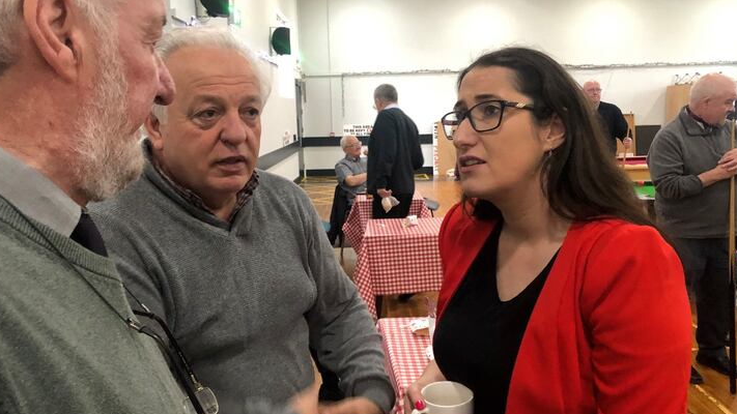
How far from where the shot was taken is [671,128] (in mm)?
3342

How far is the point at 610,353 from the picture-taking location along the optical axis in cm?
114

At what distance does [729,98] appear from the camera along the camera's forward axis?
3.12 metres

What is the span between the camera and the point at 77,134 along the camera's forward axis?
60cm

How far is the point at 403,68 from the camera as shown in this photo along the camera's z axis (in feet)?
38.5

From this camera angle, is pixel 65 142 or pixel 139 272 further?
pixel 139 272

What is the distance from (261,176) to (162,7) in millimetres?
650

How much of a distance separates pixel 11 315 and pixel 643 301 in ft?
3.75

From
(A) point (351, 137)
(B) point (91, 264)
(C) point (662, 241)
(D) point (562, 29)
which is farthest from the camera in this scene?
(D) point (562, 29)

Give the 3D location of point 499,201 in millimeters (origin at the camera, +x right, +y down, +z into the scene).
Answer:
(361, -16, 1421)

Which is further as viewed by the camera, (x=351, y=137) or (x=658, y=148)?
(x=351, y=137)

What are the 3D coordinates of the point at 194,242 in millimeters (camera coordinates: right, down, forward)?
(-378, 77, 1093)

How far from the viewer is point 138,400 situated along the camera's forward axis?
53 centimetres

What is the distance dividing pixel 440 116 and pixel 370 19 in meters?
2.73

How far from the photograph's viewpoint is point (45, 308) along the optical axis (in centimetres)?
47

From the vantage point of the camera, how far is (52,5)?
565 mm

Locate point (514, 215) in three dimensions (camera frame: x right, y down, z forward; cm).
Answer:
(41, 2, 143)

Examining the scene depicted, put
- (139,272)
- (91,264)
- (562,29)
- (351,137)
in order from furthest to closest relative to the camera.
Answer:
(562,29) > (351,137) > (139,272) > (91,264)

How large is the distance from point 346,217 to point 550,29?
8.36 m

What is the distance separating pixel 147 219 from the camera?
3.47 ft

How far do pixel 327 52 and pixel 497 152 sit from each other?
35.8 feet

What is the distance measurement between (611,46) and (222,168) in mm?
12310

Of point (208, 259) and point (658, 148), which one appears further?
point (658, 148)
